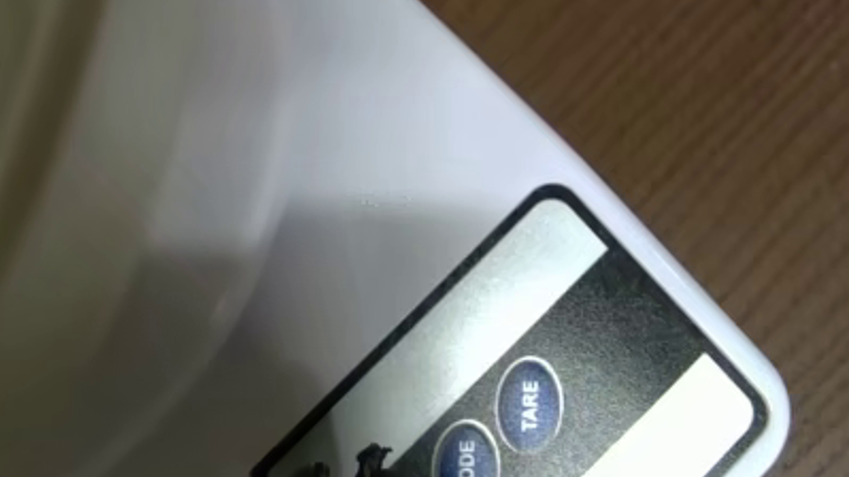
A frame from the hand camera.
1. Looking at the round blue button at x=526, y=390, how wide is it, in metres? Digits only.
0.011
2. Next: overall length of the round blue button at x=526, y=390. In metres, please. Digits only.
0.015
